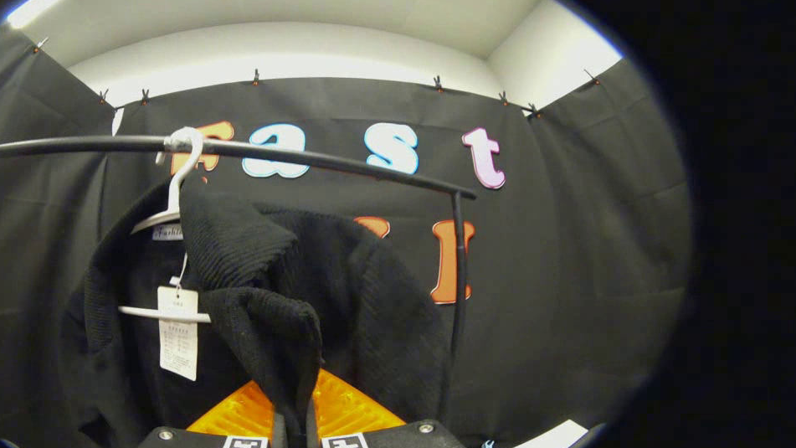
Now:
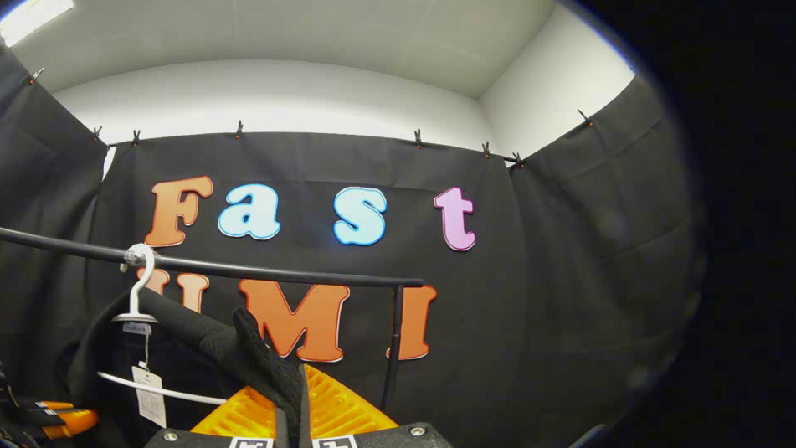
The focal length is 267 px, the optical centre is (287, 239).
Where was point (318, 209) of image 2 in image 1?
[348, 145]
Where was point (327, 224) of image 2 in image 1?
[359, 158]
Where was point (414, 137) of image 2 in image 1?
[434, 83]
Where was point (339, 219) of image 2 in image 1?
[371, 154]
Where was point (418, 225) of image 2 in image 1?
[450, 162]
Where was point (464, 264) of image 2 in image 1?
[497, 202]
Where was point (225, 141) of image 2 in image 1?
[242, 89]
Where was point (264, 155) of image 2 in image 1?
[285, 97]
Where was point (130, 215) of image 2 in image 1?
[143, 172]
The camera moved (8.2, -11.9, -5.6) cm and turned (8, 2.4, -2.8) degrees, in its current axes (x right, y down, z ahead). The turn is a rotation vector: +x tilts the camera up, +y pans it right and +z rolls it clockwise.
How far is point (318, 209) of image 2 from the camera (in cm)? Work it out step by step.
Same point in image 1: (348, 145)
Lens distortion: too large to triangulate
Depth by eye ≈ 102.7 cm
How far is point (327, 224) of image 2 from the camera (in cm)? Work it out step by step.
Same point in image 1: (359, 158)
Lens distortion: too large to triangulate
Depth by eye ≈ 100.1 cm
